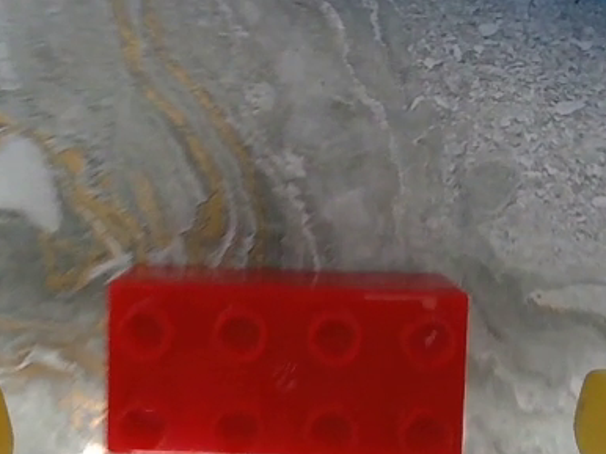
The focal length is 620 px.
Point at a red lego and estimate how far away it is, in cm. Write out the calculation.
Location: (288, 366)
Edge pixels: (106, 359), (466, 371)
Size in the image = sqrt((466 - 106)^2 + (371 - 359)^2) = 360 px
Physical size: about 6.3 cm
Distance from the camera = focal length * physical size / size in the image = 620 * 6.3 / 360 = 10.8 cm
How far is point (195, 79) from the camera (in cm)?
12.5
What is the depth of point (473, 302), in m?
0.125
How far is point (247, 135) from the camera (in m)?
0.125
